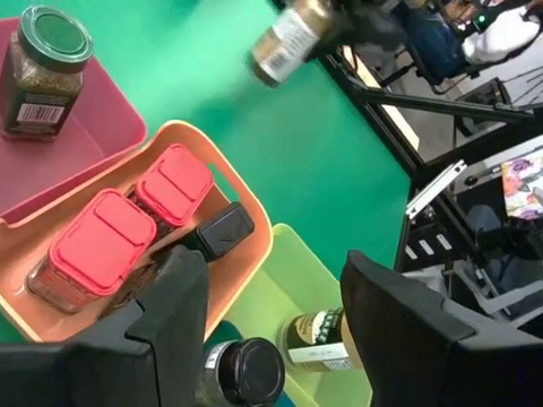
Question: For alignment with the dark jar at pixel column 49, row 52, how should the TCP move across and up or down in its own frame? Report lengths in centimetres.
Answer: 13.1 cm to the left, then 6.9 cm up

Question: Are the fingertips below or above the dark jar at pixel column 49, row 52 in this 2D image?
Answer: below

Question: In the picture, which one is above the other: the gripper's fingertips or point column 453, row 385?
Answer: the gripper's fingertips

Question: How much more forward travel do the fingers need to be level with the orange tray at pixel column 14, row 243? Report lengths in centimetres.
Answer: 12.8 cm

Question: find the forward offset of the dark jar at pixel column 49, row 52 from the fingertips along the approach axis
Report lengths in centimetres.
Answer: 15.2 cm

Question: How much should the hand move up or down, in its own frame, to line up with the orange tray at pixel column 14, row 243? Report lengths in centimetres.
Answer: 5.3 cm down

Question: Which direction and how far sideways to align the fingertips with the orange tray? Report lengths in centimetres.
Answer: 16.5 cm to the left

